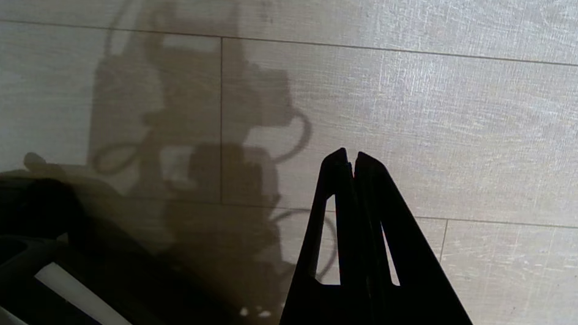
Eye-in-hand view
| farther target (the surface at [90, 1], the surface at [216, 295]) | the surface at [216, 295] |
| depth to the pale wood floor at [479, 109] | 17.1 inches |
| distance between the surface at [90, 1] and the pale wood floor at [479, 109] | 17.4 inches |
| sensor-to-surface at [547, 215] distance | 18.1 inches |
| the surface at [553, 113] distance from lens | 16.9 inches |
